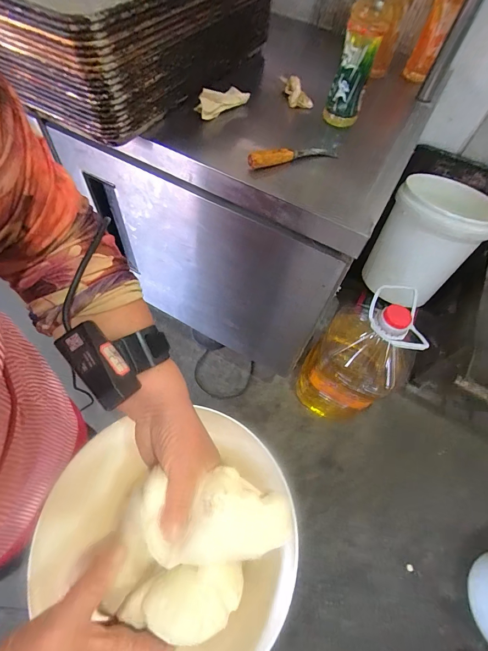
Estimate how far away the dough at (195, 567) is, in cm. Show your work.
Edges: (235, 469), (153, 633)
Physical span ~ 15.1 cm
Span in pixels = sqrt((235 - 153)**2 + (633 - 469)**2) = 183 px
Focal length ~ 320 px
Depth = focal length * physical span / span in pixels = 320 * 15.1 / 183 = 26.4 cm
